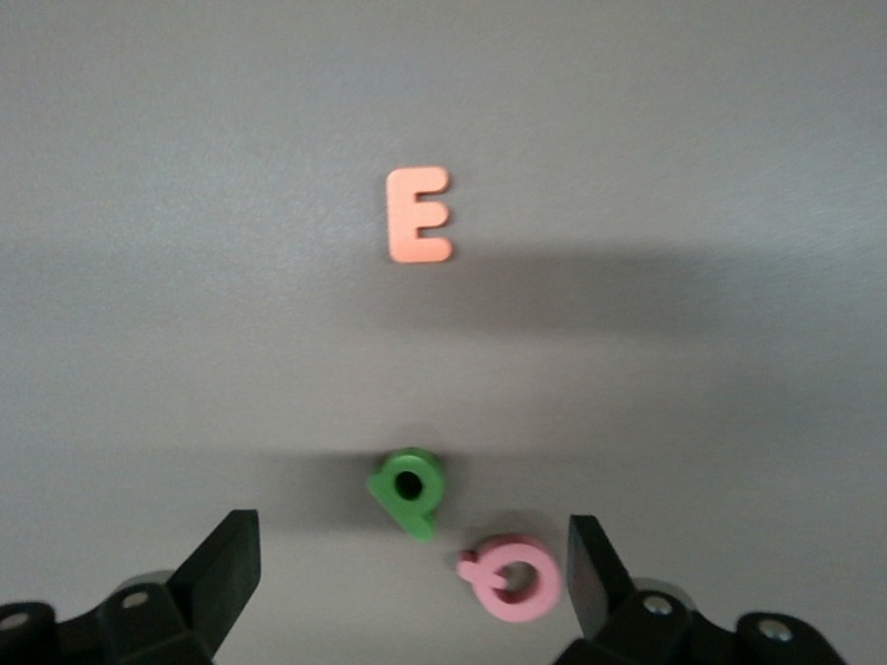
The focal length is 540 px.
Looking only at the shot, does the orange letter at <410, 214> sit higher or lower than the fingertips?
Higher
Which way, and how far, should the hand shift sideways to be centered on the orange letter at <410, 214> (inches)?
left: 0.1
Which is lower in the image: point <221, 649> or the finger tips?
Point <221, 649>
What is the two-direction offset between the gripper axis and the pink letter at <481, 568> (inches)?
right: 0.9, down: 1.1
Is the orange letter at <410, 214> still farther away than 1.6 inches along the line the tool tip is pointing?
No
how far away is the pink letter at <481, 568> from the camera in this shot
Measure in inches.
7.9
